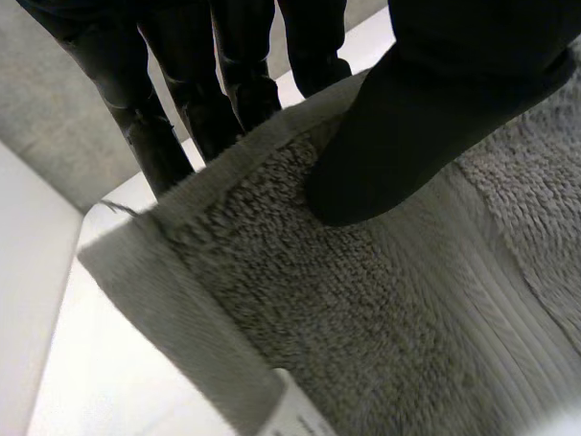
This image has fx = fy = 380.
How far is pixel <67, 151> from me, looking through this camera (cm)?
65
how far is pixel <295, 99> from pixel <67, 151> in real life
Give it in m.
0.40
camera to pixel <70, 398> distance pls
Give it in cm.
34
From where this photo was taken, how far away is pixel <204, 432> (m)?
0.25
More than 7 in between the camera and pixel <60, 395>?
Yes
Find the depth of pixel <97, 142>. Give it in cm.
66
